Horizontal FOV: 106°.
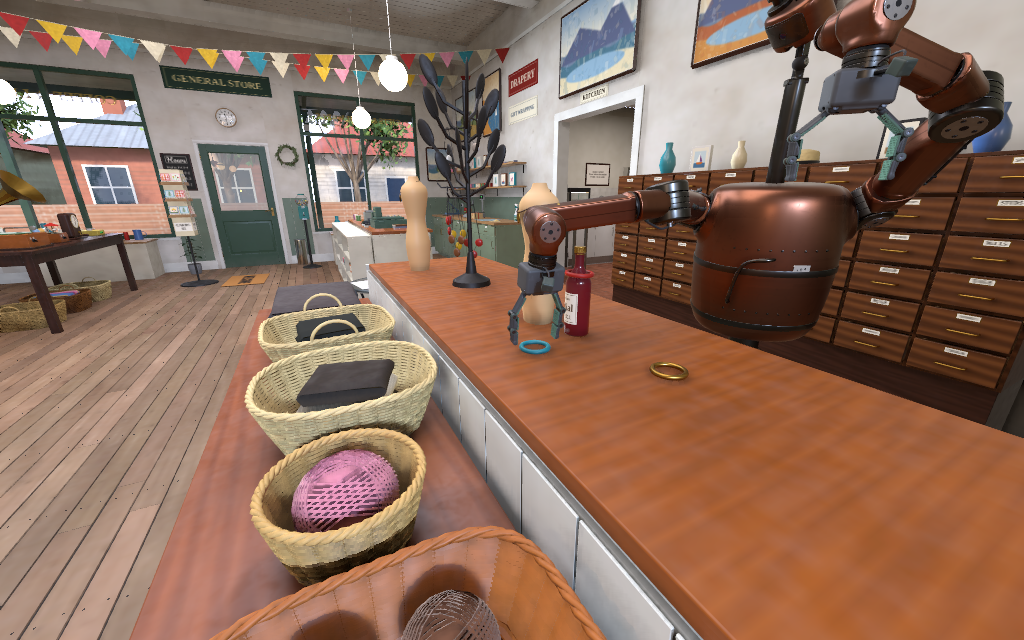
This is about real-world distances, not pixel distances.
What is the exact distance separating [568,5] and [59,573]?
19.853 feet

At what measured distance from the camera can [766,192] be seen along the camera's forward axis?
1.106m

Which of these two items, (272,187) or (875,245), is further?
(272,187)

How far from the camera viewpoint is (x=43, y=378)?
2.844 m

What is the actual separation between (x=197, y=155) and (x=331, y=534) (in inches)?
337.07

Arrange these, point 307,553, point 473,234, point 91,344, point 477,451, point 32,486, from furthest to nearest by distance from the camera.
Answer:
1. point 473,234
2. point 91,344
3. point 32,486
4. point 477,451
5. point 307,553

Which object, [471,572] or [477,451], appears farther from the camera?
[477,451]

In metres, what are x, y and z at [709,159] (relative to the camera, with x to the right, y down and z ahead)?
(1.557, -1.265, 3.041)

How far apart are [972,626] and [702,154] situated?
10.992 ft

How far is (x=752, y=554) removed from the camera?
41.2cm

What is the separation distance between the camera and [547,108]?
5221mm

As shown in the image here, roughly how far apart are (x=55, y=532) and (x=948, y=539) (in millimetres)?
2622

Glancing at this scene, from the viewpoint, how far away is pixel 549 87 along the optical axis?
5.114 metres

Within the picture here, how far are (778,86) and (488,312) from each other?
294.2cm

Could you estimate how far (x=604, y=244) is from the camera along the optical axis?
7409mm

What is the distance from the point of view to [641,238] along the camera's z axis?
3489 millimetres

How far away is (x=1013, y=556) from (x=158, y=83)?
9369 millimetres

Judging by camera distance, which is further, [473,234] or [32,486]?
[473,234]

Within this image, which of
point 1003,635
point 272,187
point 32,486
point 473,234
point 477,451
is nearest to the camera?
point 1003,635

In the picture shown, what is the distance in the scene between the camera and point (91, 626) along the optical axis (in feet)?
3.925

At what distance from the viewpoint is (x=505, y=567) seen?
0.531 meters

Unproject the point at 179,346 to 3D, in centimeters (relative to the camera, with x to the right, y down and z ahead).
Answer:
(-296.9, 23.7, 344.4)

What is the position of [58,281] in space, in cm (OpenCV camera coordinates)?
(-603.7, -51.2, 513.3)
